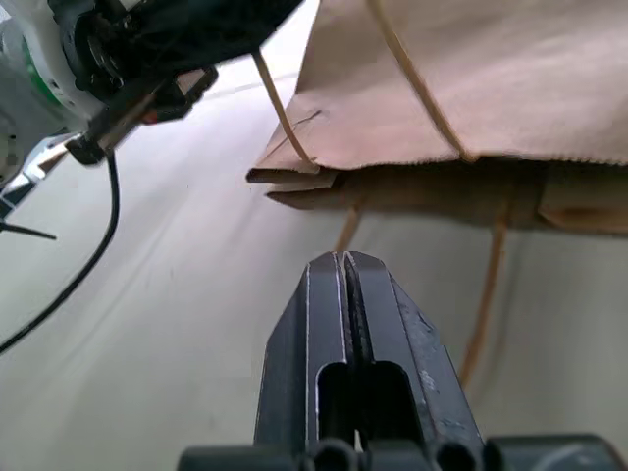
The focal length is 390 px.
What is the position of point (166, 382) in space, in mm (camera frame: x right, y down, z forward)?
(-74, 76, 201)

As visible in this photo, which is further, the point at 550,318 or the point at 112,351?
the point at 112,351

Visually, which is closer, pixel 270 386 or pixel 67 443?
pixel 270 386

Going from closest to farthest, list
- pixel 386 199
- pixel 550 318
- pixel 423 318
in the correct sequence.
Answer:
pixel 423 318
pixel 550 318
pixel 386 199

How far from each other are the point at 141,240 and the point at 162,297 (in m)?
0.077

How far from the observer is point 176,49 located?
0.151 m

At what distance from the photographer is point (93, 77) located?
163 millimetres

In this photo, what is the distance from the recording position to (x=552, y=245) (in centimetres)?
14.1

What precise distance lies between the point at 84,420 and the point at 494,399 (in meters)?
0.214

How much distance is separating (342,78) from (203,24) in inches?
4.44

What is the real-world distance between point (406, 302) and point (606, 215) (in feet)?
0.368

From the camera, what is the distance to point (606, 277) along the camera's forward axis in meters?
0.127

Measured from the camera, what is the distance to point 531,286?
13.6 centimetres

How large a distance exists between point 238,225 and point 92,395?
0.132 metres

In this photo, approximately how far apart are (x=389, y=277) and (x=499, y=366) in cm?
7.5

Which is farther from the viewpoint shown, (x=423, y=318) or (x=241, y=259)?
(x=241, y=259)

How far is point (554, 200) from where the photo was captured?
0.497 feet

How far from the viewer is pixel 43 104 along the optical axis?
20.1 cm

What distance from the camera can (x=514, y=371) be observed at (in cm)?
12.4

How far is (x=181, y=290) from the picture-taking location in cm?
24.1

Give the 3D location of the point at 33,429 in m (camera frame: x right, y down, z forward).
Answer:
(-0.168, 0.118, 0.234)

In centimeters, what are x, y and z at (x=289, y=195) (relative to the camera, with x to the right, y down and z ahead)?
(-1.2, -2.5, 24.2)

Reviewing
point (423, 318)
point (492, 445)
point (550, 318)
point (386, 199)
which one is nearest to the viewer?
point (492, 445)
